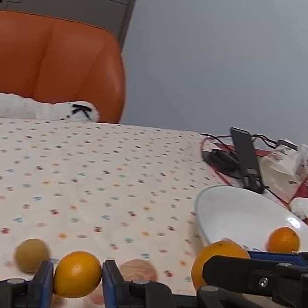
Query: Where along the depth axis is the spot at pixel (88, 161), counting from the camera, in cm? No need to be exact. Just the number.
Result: 41
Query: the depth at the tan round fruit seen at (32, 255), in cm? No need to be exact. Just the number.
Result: 21
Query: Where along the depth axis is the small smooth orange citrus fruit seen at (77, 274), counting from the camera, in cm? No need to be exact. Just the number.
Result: 14
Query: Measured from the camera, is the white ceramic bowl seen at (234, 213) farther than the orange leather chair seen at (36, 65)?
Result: Nope.
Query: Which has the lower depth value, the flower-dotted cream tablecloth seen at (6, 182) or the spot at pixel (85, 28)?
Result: flower-dotted cream tablecloth seen at (6, 182)
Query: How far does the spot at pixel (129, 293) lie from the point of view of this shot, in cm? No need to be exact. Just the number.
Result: 11
